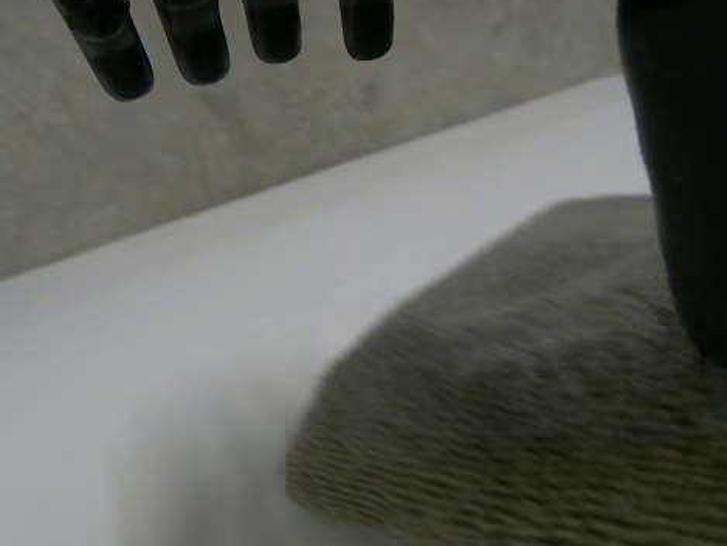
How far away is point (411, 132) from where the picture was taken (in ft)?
2.507

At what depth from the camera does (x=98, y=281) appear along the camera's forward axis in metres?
0.546

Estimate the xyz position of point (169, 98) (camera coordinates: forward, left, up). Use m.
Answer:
(0.633, 0.201, 0.182)

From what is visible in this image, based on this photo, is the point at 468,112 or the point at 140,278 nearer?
the point at 140,278

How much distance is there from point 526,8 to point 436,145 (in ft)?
0.799

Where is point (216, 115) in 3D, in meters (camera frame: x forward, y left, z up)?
(0.659, 0.159, 0.170)

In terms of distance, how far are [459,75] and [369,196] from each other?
271 mm

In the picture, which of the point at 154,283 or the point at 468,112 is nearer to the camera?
the point at 154,283

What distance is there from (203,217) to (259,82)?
0.161m

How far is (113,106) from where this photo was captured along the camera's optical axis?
2.010 ft

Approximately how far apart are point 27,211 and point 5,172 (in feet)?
0.135

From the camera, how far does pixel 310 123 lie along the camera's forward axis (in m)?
0.706

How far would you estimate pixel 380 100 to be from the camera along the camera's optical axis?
737mm

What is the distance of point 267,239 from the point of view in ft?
1.820

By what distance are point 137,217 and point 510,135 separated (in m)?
0.432

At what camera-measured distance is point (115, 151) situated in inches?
24.58

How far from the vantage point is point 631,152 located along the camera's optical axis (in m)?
0.608

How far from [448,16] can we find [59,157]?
47.7cm

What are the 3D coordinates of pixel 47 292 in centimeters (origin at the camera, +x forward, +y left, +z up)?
(54.9, 28.1, -1.7)

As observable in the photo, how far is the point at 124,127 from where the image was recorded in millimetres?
622
